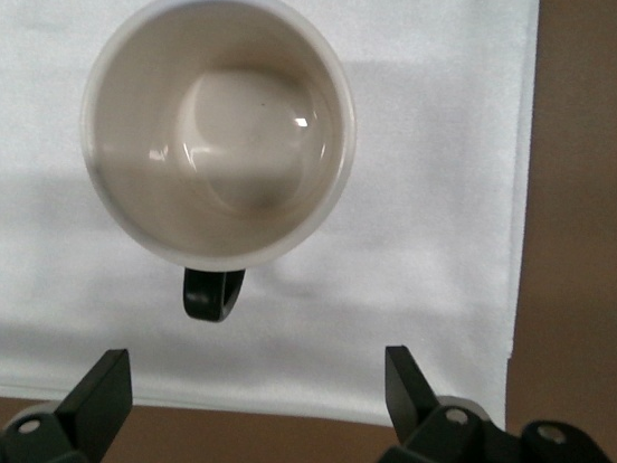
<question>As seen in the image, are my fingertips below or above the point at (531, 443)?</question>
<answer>Above</answer>
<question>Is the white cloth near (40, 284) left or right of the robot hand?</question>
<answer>Left</answer>
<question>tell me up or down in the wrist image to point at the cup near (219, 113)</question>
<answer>Up</answer>
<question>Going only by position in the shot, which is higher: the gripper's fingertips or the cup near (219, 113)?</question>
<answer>The cup near (219, 113)</answer>
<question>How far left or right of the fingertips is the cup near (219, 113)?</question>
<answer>Left by 0.024m</answer>
